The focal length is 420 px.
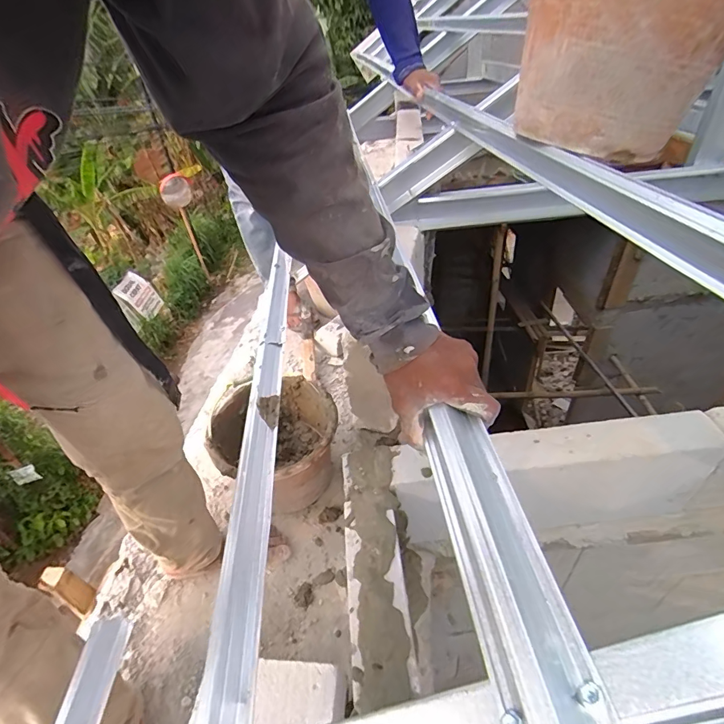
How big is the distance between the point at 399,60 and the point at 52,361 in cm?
107.5

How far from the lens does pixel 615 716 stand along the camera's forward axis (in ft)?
0.650

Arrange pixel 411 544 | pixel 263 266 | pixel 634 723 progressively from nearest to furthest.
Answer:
pixel 634 723 < pixel 411 544 < pixel 263 266

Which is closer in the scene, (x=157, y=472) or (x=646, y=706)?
(x=646, y=706)

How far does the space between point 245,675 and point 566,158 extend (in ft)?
1.964

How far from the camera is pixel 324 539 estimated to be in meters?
0.836

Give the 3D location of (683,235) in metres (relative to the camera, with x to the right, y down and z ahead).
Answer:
(0.252, -0.099, 0.328)

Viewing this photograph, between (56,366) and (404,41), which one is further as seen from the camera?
(404,41)

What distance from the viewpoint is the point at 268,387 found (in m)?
0.593

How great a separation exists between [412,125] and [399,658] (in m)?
1.311

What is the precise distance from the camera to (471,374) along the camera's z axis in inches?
14.14

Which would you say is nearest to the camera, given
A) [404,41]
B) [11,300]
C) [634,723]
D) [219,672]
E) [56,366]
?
[634,723]

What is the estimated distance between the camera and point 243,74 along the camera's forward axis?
0.732ft

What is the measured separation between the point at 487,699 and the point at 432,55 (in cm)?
176.8

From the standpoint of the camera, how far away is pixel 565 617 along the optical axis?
0.767ft

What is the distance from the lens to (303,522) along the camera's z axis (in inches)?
34.20

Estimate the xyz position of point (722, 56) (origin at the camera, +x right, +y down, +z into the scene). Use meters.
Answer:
(0.365, -0.309, 0.425)

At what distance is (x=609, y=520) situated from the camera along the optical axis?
0.753 m

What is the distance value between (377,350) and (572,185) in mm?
303

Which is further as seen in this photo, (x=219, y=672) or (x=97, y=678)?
(x=97, y=678)

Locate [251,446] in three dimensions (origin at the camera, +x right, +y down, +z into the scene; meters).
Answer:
(-0.133, 0.101, 0.506)

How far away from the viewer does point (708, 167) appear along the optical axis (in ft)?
3.379

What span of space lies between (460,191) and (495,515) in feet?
2.786
